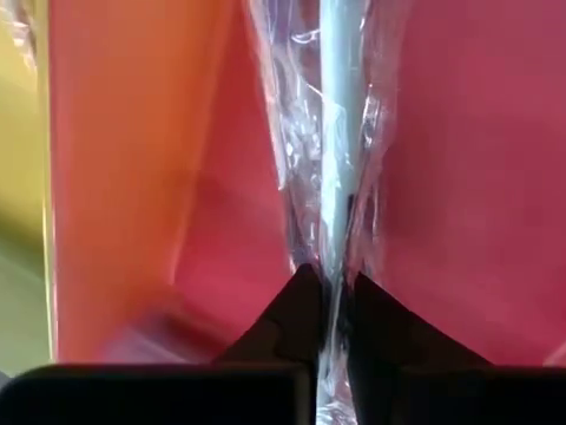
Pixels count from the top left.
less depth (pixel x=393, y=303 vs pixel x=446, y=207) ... pixel x=393, y=303
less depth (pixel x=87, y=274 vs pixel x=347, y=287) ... pixel x=347, y=287
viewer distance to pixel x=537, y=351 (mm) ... 148
